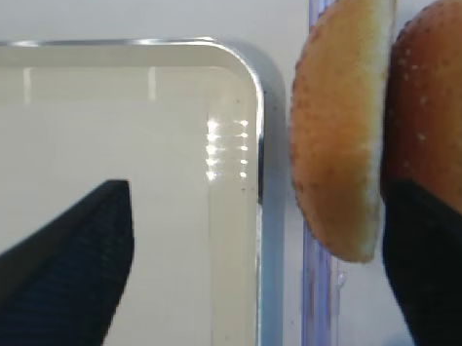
<question>my fingertips and the bun halves at (410, 119): how far apart?
A. 4 inches
B. 2 inches
C. 7 inches</question>
<answer>B</answer>
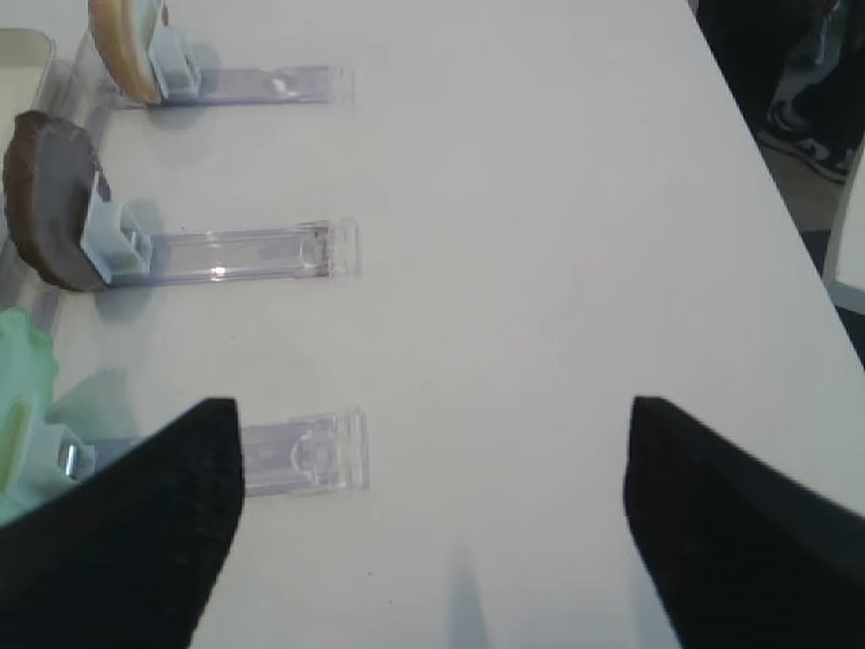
<question>my fingertips and the lettuce at (20, 407): how far apart?
A. 7 inches
B. 9 inches
C. 5 inches
D. 3 inches</question>
<answer>B</answer>
